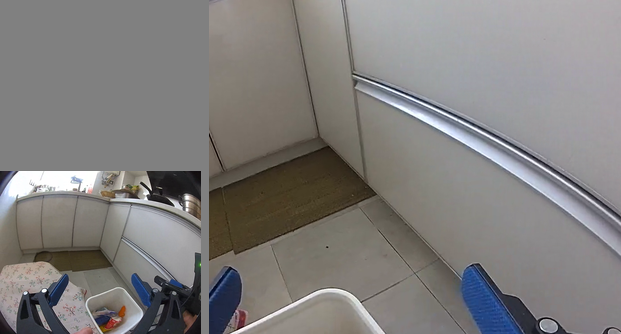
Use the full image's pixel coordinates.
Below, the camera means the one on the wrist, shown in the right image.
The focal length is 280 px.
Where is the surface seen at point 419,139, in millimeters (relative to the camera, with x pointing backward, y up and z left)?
(-498, 49, -8)

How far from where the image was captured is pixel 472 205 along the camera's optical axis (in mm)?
437

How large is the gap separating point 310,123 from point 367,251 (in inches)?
22.43

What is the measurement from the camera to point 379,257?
673 millimetres

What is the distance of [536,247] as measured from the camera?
34.2cm

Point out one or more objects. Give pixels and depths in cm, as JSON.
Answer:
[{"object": "brown mat", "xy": [276, 197], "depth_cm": 85.1}, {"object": "white square bin", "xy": [268, 333], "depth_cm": 26.5}]

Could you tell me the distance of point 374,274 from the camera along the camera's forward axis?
0.632m

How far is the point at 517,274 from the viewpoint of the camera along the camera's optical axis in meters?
0.385

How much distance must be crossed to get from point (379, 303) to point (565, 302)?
0.409 metres

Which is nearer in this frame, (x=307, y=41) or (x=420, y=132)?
(x=420, y=132)

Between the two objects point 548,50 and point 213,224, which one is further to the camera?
point 213,224

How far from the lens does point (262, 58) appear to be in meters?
0.766

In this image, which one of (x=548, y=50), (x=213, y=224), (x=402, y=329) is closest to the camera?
(x=548, y=50)

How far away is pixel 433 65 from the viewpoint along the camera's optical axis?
0.398m

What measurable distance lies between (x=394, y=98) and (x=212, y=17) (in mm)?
663

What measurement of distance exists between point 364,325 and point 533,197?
0.262 metres

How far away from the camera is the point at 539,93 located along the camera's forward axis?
27.6 centimetres

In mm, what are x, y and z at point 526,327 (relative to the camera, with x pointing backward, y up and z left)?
(-70, -47, -38)
